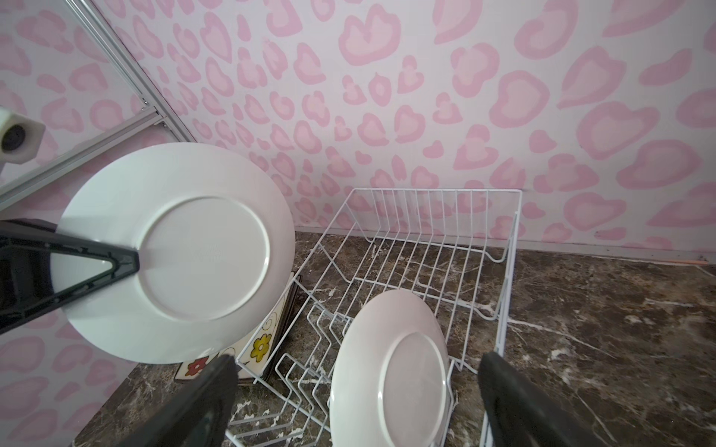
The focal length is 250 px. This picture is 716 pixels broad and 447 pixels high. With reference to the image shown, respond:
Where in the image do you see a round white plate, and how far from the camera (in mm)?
[176,252], 207 mm

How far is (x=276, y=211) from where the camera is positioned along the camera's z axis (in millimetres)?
264

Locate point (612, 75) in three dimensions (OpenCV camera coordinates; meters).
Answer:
(0.304, -0.164, 0.295)

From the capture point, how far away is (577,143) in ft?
1.157

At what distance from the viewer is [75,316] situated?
18.1cm

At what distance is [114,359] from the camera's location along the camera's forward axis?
619 mm

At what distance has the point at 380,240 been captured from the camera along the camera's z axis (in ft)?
1.994

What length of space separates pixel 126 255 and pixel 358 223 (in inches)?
19.76

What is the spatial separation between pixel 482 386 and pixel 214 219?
0.224m

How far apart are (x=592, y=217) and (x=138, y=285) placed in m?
0.600

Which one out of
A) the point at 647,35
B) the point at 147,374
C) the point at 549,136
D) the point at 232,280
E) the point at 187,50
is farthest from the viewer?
the point at 147,374

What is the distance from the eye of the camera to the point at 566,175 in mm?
385

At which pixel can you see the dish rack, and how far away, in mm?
(437, 216), 537 mm

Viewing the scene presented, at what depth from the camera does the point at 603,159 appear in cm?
35.2

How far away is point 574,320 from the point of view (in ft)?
1.170

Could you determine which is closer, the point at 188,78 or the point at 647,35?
the point at 647,35

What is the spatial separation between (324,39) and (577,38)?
33.6cm

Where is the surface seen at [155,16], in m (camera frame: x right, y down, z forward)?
(-0.403, -0.392, 0.504)
